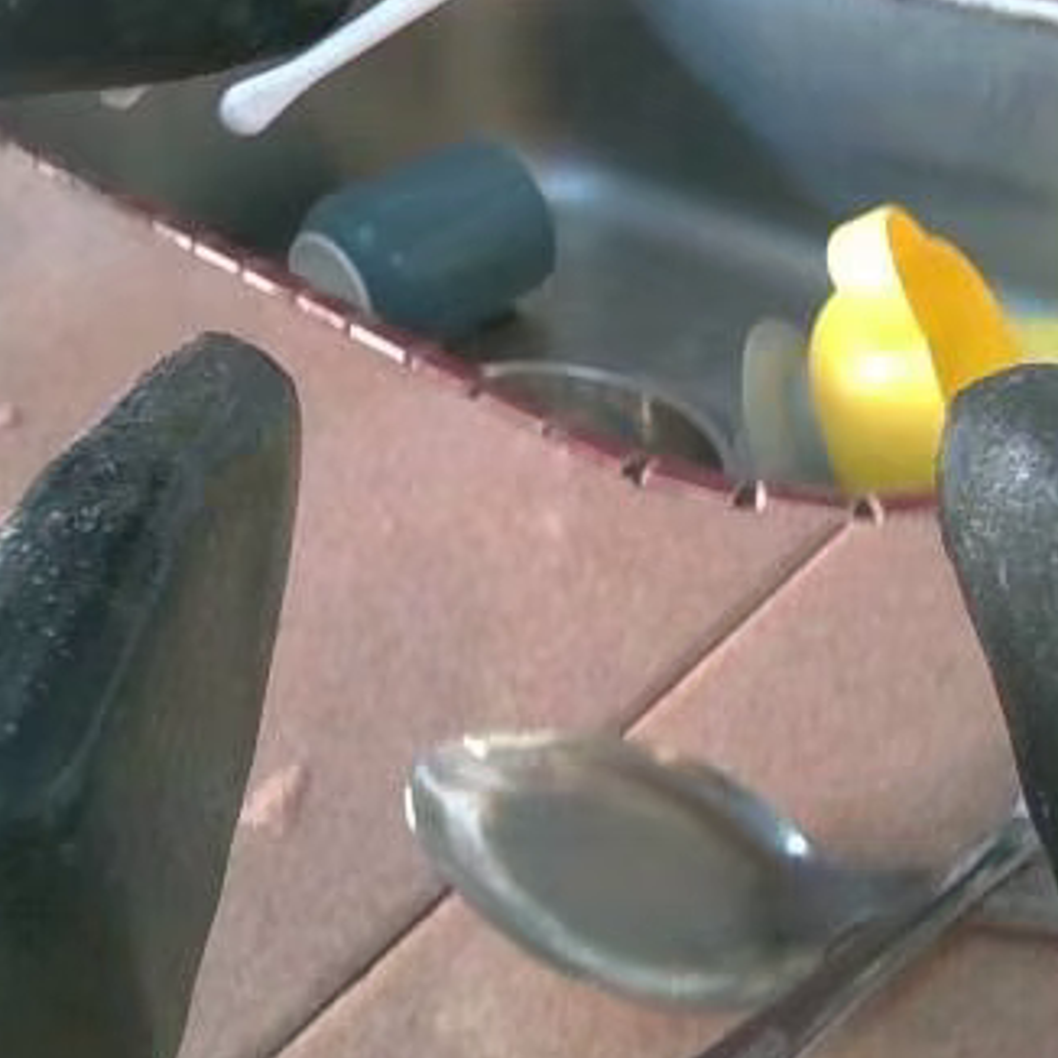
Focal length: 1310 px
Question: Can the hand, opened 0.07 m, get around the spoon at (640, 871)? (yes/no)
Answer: yes

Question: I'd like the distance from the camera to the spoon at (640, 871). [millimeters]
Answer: Roughly 166 mm from the viewpoint.

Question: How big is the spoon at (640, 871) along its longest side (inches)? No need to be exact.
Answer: That's around 2 in.

